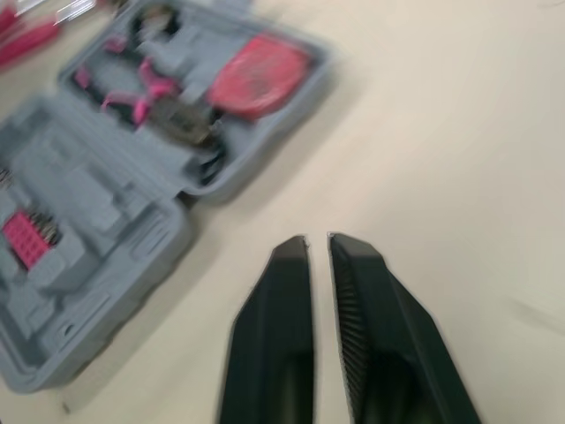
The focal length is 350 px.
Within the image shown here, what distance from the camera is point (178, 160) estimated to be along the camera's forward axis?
19.8 cm

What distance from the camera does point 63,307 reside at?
7.16 inches

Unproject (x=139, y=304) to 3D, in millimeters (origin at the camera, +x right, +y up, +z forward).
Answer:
(-75, -48, 178)

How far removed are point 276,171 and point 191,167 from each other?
1.90 inches

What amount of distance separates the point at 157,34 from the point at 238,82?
105 mm

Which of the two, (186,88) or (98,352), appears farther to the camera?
(186,88)

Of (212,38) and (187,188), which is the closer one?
(187,188)

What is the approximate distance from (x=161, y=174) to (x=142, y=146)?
2.9 centimetres

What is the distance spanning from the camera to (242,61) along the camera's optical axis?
0.21m

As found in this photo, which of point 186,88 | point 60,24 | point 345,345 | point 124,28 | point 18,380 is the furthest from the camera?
point 60,24

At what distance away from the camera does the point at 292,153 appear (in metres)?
0.19

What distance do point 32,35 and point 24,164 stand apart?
0.548 ft

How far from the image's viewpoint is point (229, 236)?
0.597ft

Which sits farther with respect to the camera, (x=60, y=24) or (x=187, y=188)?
(x=60, y=24)

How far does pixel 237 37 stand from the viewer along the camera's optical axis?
0.762 ft

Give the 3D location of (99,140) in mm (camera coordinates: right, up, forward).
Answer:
(-117, 46, 219)

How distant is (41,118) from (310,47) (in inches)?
7.97

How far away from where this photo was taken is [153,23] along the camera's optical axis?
0.888 feet

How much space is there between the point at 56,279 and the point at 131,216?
5.1 centimetres

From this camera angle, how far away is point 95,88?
250 millimetres

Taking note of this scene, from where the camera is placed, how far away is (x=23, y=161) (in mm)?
239

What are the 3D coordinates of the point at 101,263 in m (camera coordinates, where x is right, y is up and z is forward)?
(-0.098, -0.028, 0.186)

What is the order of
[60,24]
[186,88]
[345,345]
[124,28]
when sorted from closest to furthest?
[345,345] < [186,88] < [124,28] < [60,24]
